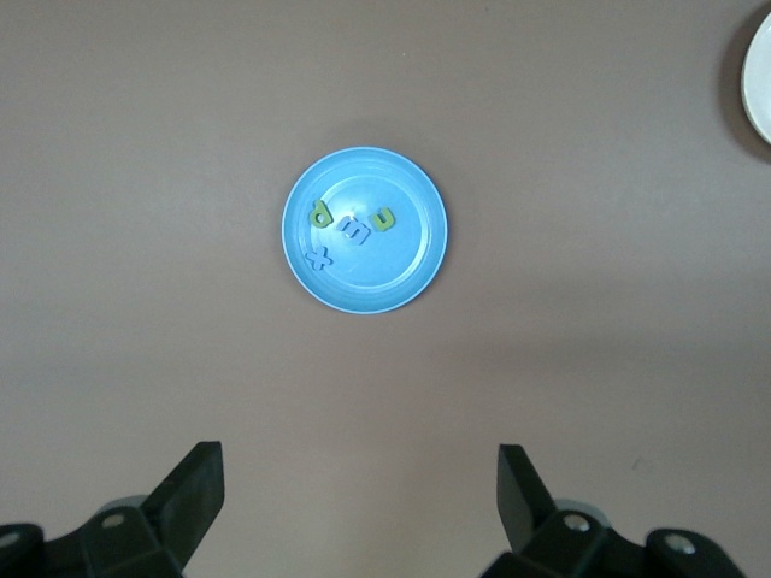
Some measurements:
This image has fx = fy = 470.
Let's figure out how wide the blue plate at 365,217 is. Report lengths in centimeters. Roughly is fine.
Approx. 20 cm.
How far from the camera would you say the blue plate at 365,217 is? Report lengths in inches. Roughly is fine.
Approx. 23 in.
